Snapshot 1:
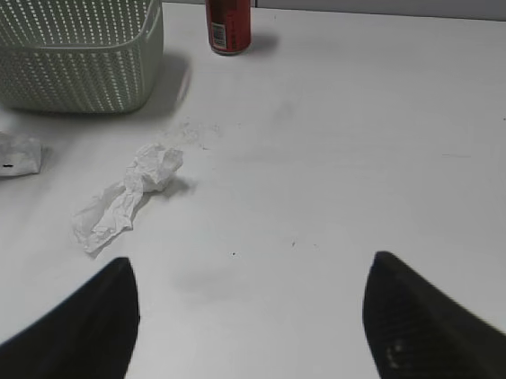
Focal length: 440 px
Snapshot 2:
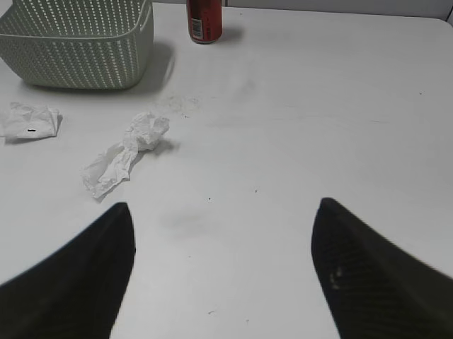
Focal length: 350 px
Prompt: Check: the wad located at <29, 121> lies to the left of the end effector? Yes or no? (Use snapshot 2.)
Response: yes

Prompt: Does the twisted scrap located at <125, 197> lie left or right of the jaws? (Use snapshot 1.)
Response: left

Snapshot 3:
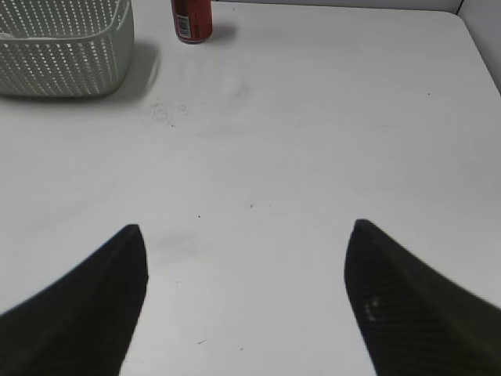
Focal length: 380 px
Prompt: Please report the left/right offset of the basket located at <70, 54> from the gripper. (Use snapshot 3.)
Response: left by 182 mm

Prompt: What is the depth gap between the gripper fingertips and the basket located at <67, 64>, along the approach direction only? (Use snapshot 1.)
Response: 339 mm

